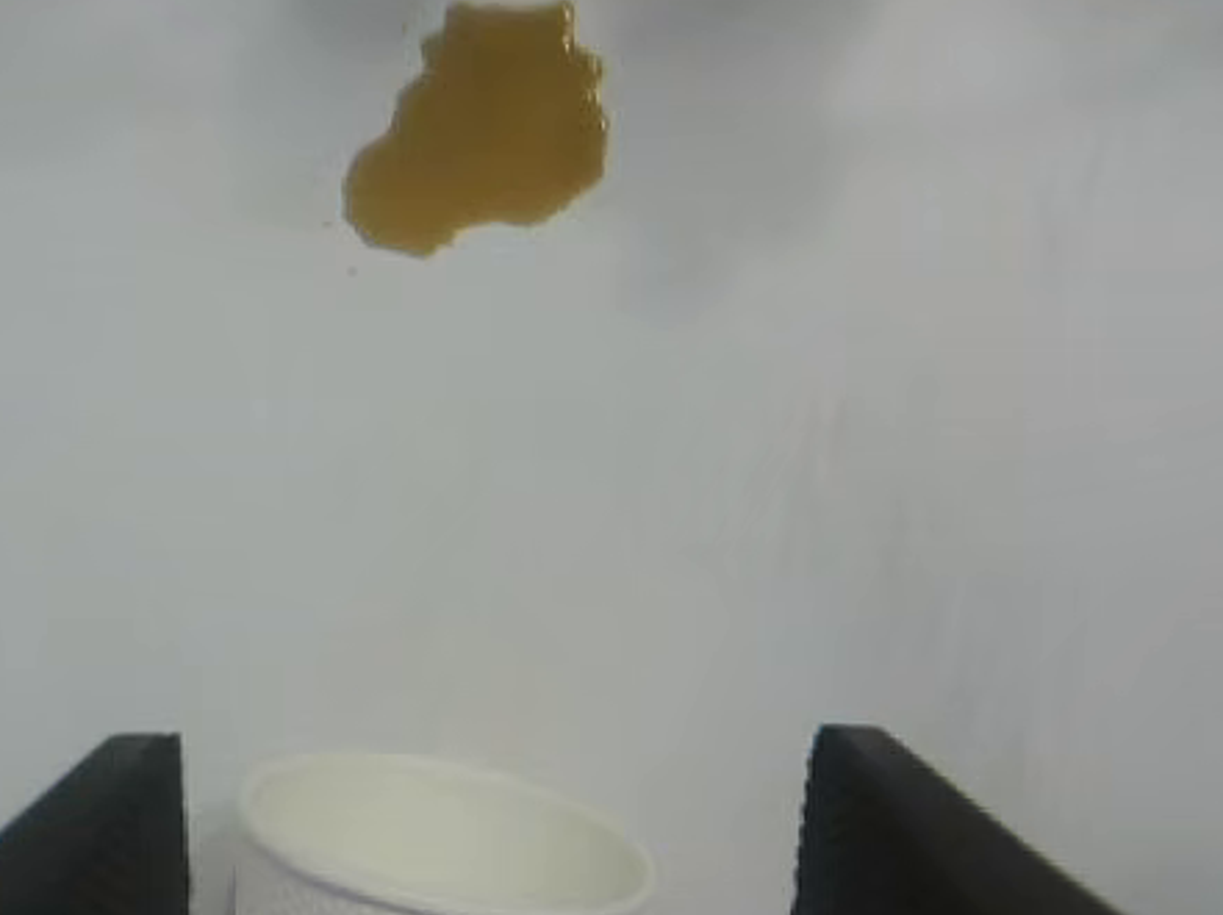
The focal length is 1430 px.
Is the stain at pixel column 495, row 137 over 2 centimeters across?
(a) No
(b) Yes
b
Assuming the stain stays put, should the paper cup be carried down or up in the picture to reach it?
(a) down
(b) up
b
